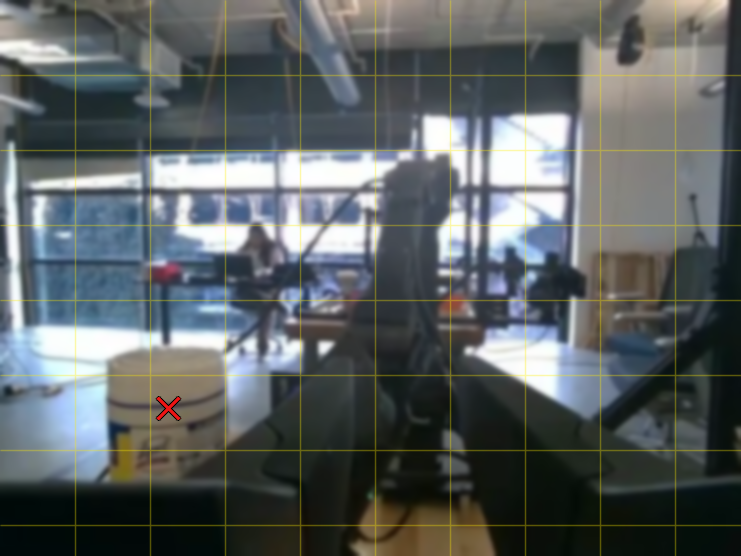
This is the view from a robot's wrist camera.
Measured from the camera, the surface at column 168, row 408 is 428 mm away.
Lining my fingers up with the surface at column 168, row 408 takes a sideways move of 179 mm to the left.
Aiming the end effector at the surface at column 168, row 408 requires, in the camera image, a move down.
